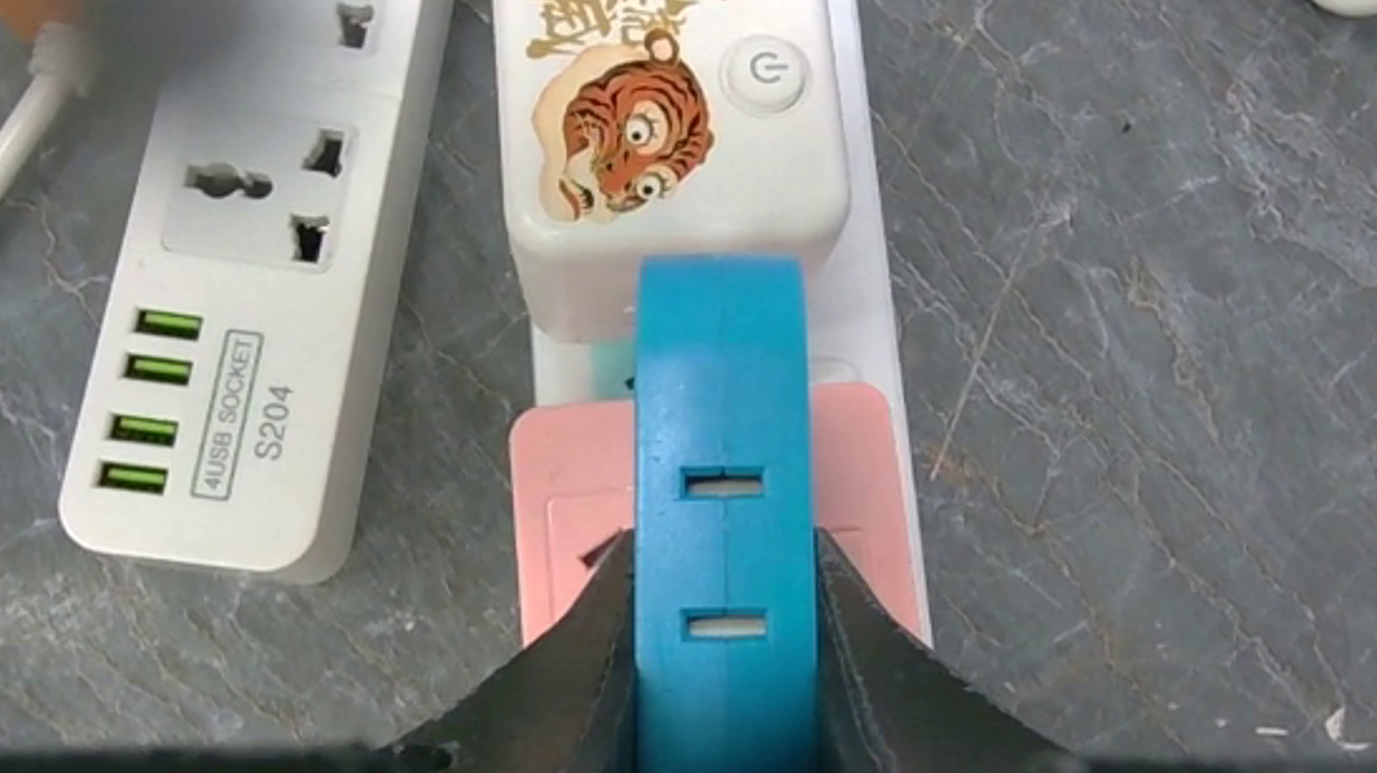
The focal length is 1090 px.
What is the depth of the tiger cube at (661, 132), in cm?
17.6
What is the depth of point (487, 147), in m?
0.264
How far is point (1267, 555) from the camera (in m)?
0.271
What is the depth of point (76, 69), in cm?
24.0
